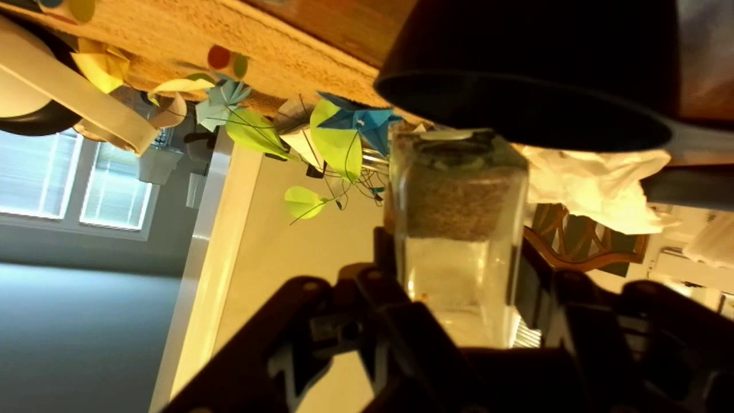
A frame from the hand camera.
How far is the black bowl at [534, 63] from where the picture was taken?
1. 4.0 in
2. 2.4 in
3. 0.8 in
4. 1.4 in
1
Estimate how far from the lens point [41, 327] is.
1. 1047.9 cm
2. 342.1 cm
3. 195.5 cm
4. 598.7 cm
2
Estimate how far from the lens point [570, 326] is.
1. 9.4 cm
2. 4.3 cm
1
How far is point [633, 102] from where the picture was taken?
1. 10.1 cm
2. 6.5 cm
1
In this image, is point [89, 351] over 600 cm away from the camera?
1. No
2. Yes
1
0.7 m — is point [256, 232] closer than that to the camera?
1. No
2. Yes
1
